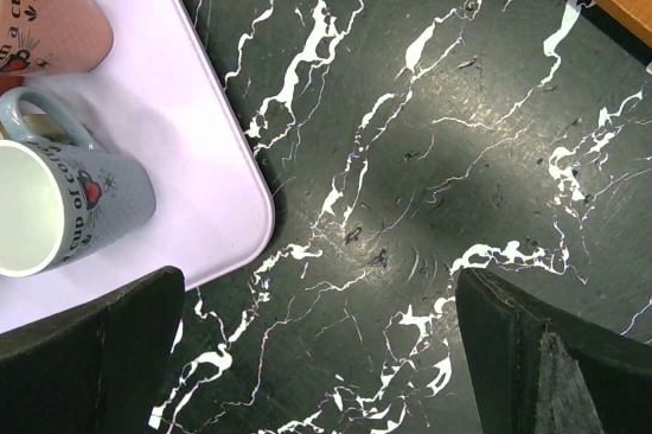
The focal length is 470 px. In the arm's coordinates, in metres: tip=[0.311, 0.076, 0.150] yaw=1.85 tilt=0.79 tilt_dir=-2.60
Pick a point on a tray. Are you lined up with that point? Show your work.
Tray: pixel (191, 147)
Spot straight below the gripper: (381, 224)
Gap right in the image ≈ -0.122 m
Gap up in the image ≈ 0.045 m
Image right, in the arm's axes = (cos(yaw), sin(yaw)) = (cos(1.85), sin(1.85)) = (-0.276, 0.961)
Image up, in the arm's axes = (-sin(yaw), cos(yaw)) = (-0.961, -0.276)
Move = gap right * image right + gap up * image up = -0.122 * (-0.276, 0.961) + 0.045 * (-0.961, -0.276) = (-0.010, -0.130) m
Goal = tip + move = (0.311, 0.076) + (-0.010, -0.130) = (0.301, -0.054) m
Length of the move = sqrt((-0.010)^2 + (-0.130)^2) = 0.130 m
Lined up (within 0.02 m)? 0.130 >= 0.02, so no
